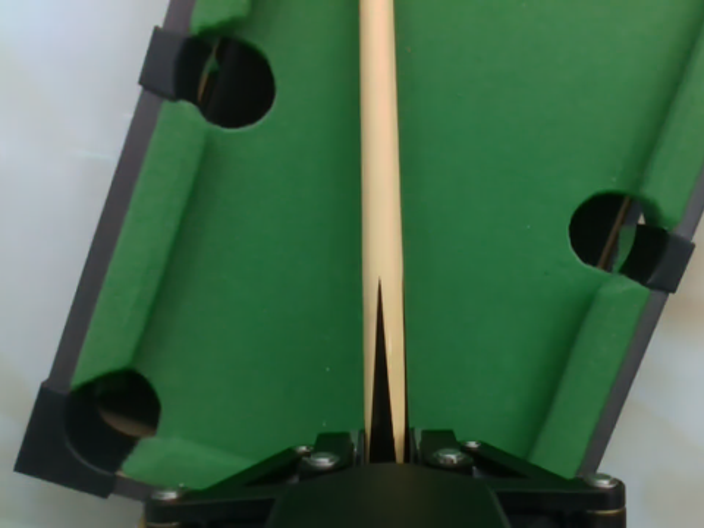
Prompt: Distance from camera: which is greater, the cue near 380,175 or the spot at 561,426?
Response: The spot at 561,426.

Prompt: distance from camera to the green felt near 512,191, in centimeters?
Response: 28.3cm.

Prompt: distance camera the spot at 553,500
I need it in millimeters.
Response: 119mm.

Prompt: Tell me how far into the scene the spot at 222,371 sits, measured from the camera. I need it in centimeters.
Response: 29.0cm.

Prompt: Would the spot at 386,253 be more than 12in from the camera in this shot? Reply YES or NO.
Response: NO.

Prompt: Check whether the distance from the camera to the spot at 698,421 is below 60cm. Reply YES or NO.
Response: YES.

